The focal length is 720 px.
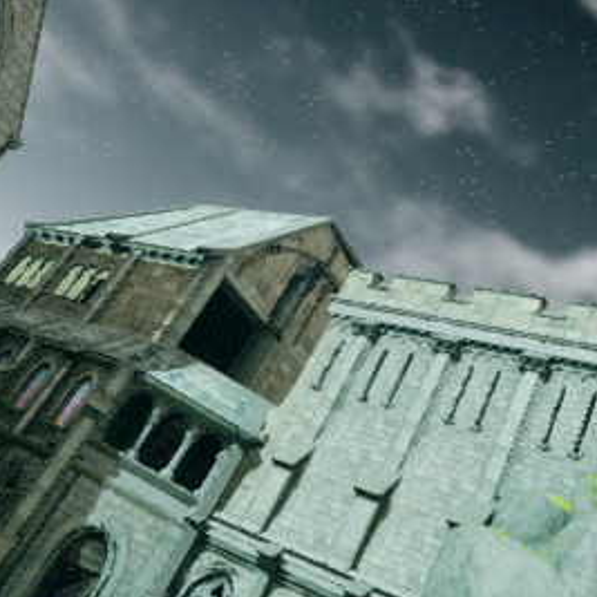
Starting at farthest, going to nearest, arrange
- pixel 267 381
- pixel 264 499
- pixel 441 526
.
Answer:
1. pixel 267 381
2. pixel 264 499
3. pixel 441 526

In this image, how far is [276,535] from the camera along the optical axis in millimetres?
22805

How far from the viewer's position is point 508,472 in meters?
20.7

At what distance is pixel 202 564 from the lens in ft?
77.2

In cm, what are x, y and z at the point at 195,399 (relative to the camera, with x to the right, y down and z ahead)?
(-336, 343, 2553)

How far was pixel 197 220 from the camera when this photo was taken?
35.4 m

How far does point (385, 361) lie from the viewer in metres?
25.4

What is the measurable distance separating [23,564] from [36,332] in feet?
30.4

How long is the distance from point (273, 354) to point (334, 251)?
19.8ft

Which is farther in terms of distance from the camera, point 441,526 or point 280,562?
point 280,562

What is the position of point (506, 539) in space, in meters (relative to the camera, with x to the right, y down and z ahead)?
(5.31, 6.05, 17.76)

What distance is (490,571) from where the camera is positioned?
17.4 meters

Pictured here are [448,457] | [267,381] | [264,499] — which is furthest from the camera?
[267,381]

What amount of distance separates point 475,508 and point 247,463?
8430 mm

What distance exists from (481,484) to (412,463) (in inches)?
95.8

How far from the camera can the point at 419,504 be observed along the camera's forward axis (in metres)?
21.4

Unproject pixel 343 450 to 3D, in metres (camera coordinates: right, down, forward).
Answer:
(1.62, 4.99, 23.87)

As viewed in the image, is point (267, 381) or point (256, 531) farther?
point (267, 381)

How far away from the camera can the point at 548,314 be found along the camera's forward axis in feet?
75.9

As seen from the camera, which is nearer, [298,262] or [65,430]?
[65,430]

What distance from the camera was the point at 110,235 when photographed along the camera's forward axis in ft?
105

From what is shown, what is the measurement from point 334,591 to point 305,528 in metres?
2.37

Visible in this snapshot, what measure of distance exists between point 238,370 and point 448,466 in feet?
37.1
